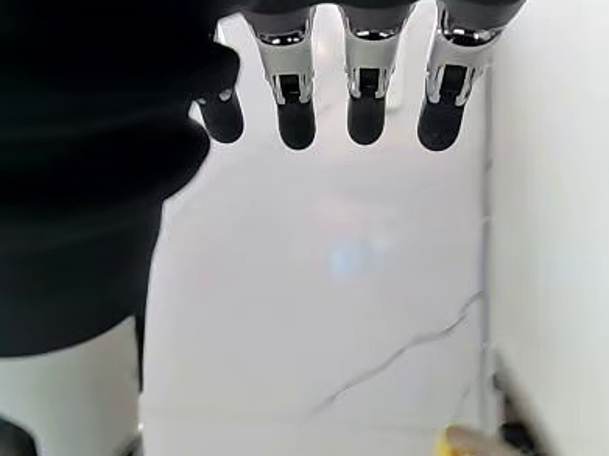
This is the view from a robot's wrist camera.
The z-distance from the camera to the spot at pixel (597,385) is 12.6 in.
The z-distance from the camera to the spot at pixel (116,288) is 2.8 in.
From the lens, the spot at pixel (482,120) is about 29.6 in away.
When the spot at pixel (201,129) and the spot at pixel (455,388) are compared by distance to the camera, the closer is the spot at pixel (201,129).
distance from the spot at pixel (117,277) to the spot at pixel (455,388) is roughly 33.0 in
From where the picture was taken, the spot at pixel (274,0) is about 3.3 in away.
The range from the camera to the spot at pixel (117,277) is 2.8 in.
